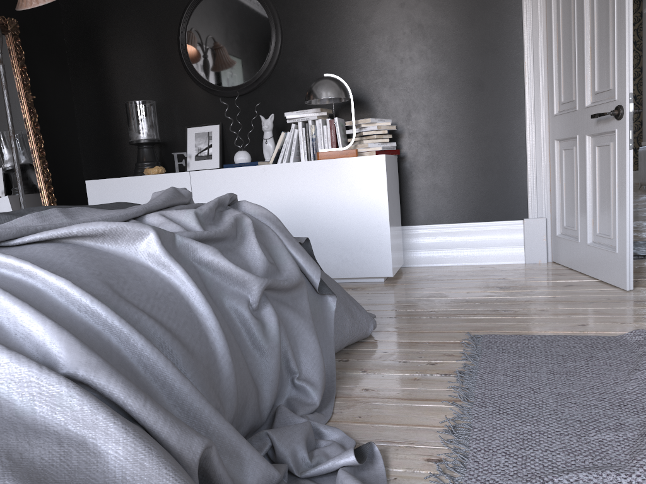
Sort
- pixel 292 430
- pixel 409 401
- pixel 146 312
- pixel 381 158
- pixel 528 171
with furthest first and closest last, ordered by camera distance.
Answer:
1. pixel 528 171
2. pixel 381 158
3. pixel 409 401
4. pixel 292 430
5. pixel 146 312

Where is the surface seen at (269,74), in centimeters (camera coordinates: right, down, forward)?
(-43, -145, 453)

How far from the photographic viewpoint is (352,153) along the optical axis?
3.89 metres

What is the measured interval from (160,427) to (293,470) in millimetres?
512

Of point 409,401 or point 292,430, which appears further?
point 409,401

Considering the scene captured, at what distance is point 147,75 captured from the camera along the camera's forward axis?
4.86 m

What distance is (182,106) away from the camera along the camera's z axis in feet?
15.8

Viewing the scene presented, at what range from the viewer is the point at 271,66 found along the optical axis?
14.8ft

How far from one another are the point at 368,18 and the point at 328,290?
9.27 feet

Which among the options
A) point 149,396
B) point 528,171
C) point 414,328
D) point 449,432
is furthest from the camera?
point 528,171

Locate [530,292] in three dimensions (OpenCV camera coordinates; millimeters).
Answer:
(1220, 233, 3293)

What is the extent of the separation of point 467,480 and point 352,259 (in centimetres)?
260

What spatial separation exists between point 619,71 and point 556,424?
2233mm

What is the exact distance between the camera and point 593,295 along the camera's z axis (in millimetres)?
3097

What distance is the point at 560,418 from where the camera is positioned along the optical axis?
5.50 feet

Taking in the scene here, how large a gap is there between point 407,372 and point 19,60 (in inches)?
161

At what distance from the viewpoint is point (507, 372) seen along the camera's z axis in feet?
6.78

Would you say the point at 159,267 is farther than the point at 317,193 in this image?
No

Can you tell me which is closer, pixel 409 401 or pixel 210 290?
pixel 210 290

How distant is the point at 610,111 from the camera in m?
3.06

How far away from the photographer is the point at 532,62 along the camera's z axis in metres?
3.99

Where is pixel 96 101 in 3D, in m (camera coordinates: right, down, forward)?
(-2.03, -1.37, 5.03)

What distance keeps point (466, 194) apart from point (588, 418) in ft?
9.21
